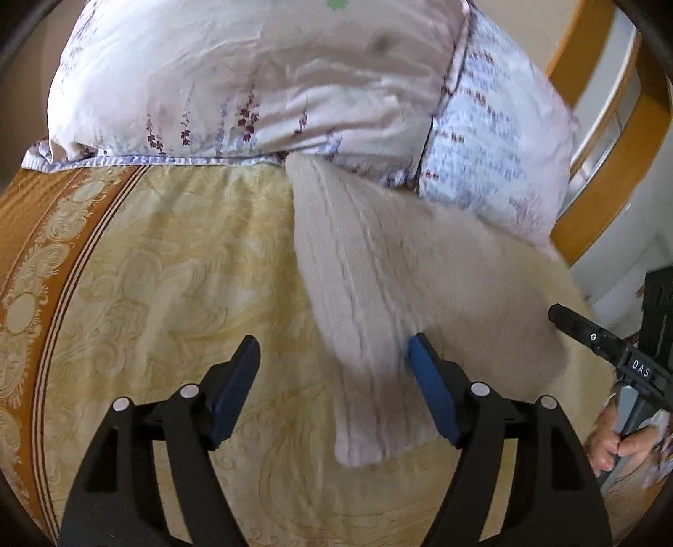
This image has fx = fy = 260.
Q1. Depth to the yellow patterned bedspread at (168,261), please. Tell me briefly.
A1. 6.3 in.

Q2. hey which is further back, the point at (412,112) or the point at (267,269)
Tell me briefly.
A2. Farther: the point at (412,112)

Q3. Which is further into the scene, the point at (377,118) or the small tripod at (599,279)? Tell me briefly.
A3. No small tripod in view, so I can't say.

